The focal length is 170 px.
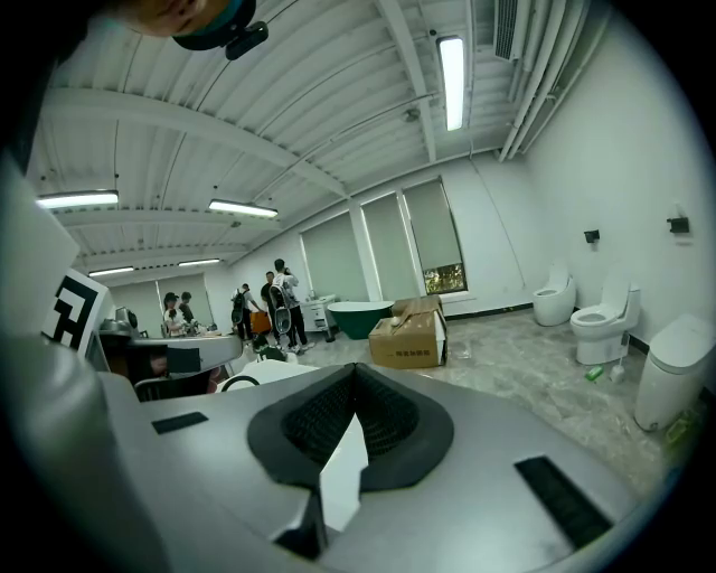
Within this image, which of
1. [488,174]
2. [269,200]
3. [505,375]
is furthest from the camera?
[269,200]

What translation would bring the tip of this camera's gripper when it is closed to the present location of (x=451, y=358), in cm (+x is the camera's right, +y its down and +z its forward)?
(101.4, 76.4, 150.6)

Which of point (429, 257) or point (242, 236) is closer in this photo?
point (429, 257)

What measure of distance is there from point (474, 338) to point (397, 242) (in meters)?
1.989

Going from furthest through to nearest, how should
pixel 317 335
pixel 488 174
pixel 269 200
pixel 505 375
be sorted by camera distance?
pixel 317 335 > pixel 269 200 > pixel 488 174 > pixel 505 375

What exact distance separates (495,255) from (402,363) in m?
2.178

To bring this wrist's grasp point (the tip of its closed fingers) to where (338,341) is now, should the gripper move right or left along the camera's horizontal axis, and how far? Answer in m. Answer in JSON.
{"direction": "left", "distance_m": 0.352}

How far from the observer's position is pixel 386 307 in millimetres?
2559

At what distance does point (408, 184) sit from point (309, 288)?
10.090ft

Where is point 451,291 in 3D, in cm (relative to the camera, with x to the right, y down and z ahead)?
(160.1, 14.0, 270.0)

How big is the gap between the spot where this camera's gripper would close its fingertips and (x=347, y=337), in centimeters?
306.6

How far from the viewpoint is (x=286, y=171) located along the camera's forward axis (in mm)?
1779

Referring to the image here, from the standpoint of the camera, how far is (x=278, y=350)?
1.644m

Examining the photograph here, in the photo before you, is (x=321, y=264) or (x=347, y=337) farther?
(x=321, y=264)

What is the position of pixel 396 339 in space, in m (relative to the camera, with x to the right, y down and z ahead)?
(0.384, 0.567, 1.634)

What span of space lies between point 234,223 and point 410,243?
3.010 meters

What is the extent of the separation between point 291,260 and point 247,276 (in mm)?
2426

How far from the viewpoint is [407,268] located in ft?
9.697

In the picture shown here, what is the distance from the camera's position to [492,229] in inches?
85.45

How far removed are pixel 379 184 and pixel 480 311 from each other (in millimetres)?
2884

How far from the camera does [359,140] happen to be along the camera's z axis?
1.815 m

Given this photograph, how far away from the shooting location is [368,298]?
3.355 meters

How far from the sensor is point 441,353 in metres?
1.500

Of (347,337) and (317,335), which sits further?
(317,335)

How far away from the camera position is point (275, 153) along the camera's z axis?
1539mm

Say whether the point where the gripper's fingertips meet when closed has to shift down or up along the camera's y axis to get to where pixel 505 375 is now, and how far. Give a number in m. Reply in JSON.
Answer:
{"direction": "down", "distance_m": 0.736}

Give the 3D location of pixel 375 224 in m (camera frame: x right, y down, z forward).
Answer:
(0.323, -1.132, 3.130)
